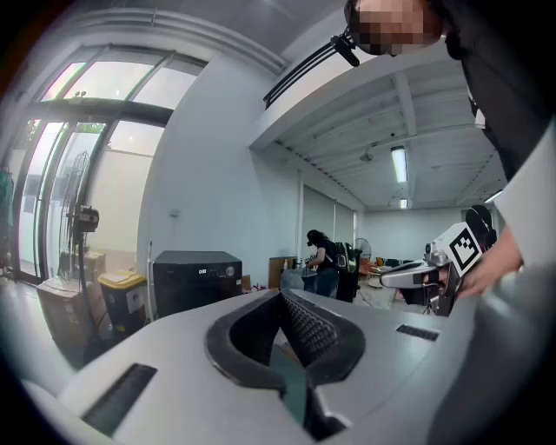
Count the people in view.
Two
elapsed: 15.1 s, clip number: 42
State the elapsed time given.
15.1 s
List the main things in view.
A black gripper, a pale tabletop, a black boxy machine, a bin with a yellow lid, cardboard boxes, glass doors, a fan, ceiling lights, a hand-held device with a black-and-white marker, and two people.
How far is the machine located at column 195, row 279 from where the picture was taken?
Approx. 0.73 metres.
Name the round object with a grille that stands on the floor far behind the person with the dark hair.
A fan
